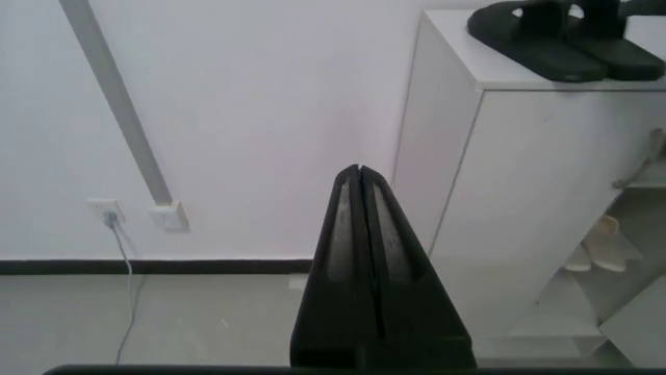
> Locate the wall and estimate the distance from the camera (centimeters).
(260,104), 68.3 centimeters
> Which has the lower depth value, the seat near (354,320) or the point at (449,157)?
no seat in this image
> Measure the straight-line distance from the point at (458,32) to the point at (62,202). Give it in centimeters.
96.9 centimeters
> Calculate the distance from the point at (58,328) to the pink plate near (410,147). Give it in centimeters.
no pink plate visible
